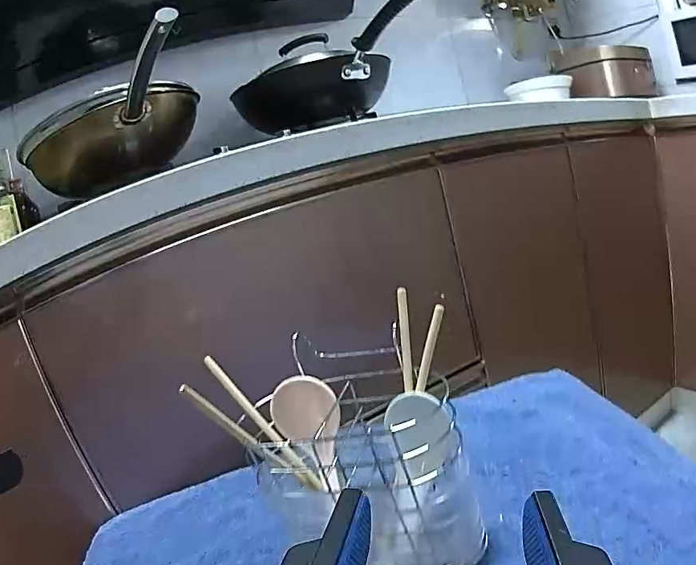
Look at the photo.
| the spot at pixel (x=128, y=441) depth from viewpoint | 52.4 centimetres |
| the spot at pixel (x=159, y=41) depth value | 52.0 centimetres |
| depth of the spot at pixel (x=607, y=200) | 85.5 centimetres |
| distance from camera to the spot at pixel (x=201, y=5) | 96.6 centimetres |
| est. distance the spot at pixel (x=159, y=41) to the spot at pixel (x=296, y=343) | 42.0 centimetres |
| camera range to the spot at pixel (x=610, y=2) | 135.0 centimetres |
| direct distance the spot at pixel (x=201, y=5)–the spot at pixel (x=610, y=2) | 130.5 centimetres |
